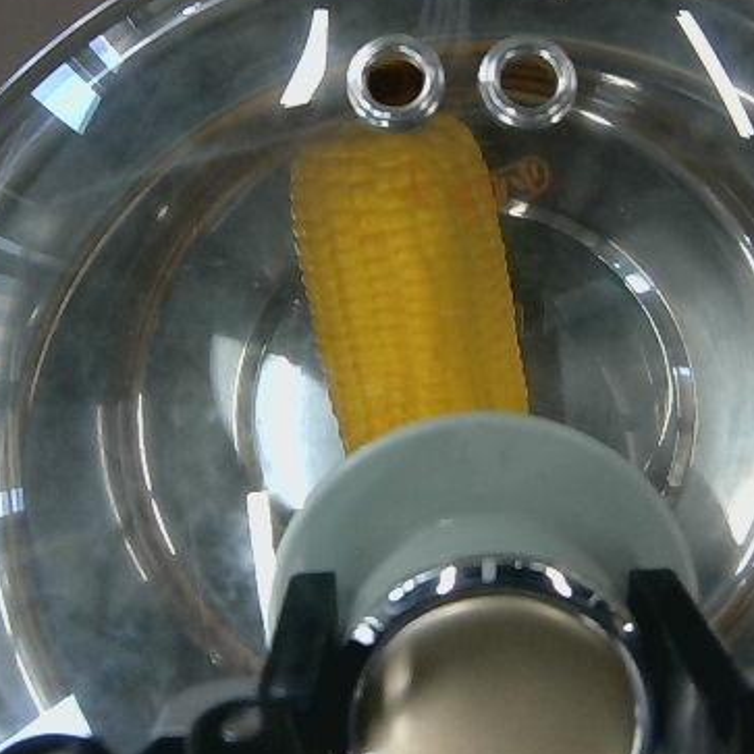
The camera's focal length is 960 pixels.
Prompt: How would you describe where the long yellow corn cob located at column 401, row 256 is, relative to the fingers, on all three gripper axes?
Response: Left 1.4 centimetres, up 5.5 centimetres, forward 7.1 centimetres

